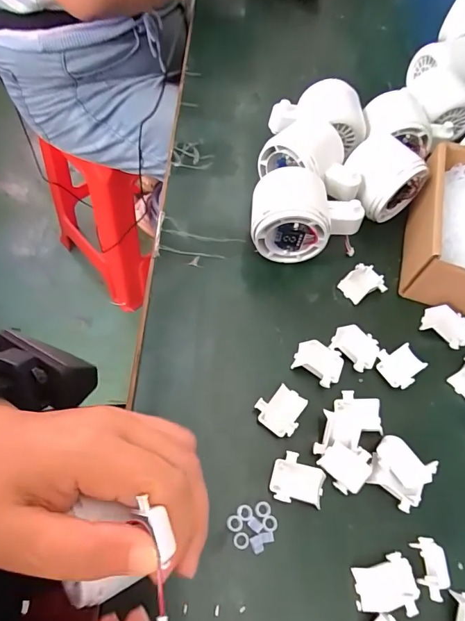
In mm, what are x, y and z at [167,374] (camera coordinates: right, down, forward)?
(-47, 47, 280)

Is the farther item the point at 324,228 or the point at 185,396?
the point at 324,228

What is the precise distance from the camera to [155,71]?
0.669 metres

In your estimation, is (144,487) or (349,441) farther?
(349,441)

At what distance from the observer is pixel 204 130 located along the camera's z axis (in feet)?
1.343

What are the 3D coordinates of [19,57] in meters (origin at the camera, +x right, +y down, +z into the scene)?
(-0.317, -0.371, 0.602)

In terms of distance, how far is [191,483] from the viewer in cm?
18.0

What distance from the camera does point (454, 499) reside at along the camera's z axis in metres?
0.255

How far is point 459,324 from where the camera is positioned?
314 millimetres

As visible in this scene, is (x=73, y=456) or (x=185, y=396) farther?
(x=185, y=396)

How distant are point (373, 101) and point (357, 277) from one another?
6.90 inches

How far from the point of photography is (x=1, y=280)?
1.195 m

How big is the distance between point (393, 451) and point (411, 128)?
0.271 metres

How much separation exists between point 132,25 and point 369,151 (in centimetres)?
46.5

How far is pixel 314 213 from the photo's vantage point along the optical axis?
0.288 m

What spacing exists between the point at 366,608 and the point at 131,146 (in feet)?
2.209

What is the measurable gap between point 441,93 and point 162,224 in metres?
0.294

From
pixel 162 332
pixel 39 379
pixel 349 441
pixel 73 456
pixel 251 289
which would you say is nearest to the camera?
pixel 73 456

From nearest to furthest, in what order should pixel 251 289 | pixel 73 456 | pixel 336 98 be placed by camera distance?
1. pixel 73 456
2. pixel 251 289
3. pixel 336 98

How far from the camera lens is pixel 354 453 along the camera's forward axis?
0.830 ft

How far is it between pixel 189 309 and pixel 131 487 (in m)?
0.161

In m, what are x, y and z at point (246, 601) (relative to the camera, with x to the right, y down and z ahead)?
(0.007, 0.164, 0.216)

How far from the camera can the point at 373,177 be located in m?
0.336
